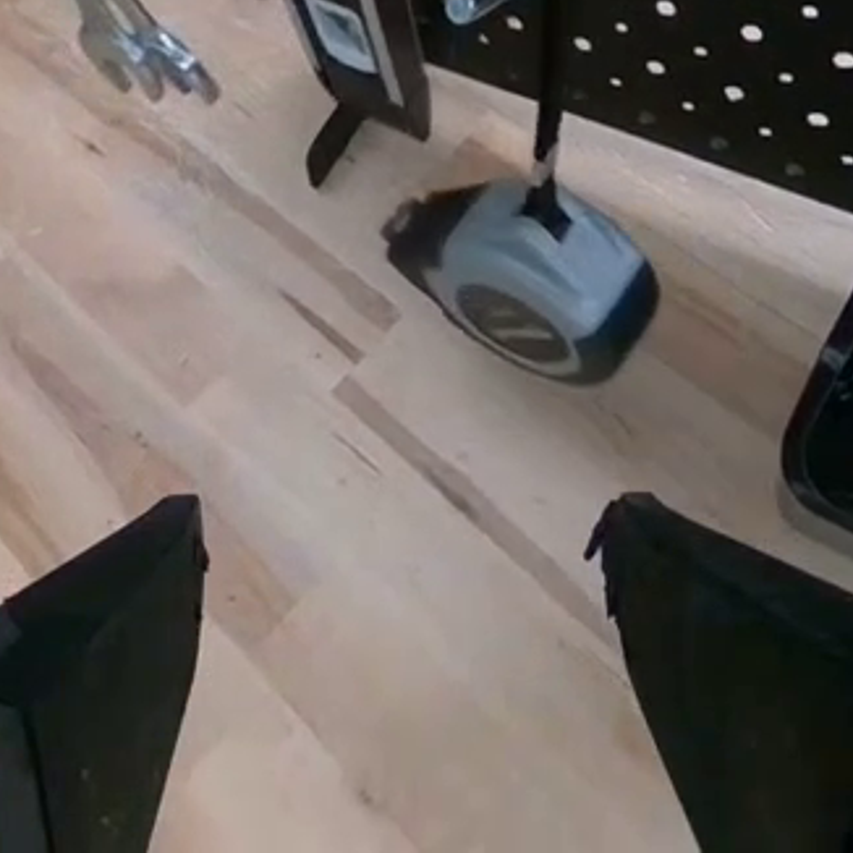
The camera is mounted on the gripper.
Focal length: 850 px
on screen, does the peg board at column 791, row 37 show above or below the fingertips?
above
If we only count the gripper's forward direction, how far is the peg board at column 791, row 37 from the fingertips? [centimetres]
about 16.5 cm
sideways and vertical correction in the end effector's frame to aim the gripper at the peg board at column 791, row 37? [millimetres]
121 mm right / 64 mm up
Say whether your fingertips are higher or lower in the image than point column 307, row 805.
higher
